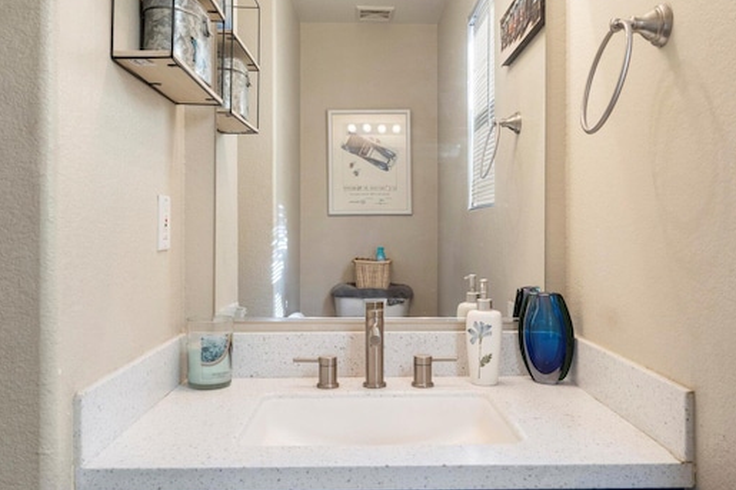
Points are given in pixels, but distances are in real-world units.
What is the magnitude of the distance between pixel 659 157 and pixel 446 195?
564mm

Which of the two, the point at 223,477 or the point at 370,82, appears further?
the point at 370,82

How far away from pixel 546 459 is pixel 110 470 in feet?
2.07

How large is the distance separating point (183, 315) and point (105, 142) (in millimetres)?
526

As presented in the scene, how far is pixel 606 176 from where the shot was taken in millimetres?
1143

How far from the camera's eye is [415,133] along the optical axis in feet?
4.70

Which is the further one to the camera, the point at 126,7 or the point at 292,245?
the point at 292,245

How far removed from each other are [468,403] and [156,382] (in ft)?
2.03

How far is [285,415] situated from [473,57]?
932mm

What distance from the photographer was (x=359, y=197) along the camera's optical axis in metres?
1.44

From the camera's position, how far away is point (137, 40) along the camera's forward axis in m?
1.06

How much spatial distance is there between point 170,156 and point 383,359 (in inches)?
24.7

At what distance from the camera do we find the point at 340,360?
1364 mm

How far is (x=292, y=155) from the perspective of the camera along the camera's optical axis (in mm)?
1419

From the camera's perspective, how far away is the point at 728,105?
77cm

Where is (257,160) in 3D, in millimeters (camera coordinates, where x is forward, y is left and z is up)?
(1394, 256, 196)

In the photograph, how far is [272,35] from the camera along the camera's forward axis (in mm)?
1414

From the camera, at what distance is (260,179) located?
54.9 inches

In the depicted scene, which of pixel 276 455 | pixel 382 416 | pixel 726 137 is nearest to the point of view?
pixel 726 137

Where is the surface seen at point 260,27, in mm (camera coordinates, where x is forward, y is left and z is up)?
(1410, 253, 513)

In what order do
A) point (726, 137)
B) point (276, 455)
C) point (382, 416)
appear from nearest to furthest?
point (726, 137), point (276, 455), point (382, 416)

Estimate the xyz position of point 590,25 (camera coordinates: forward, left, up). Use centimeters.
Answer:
(121, -46, 45)
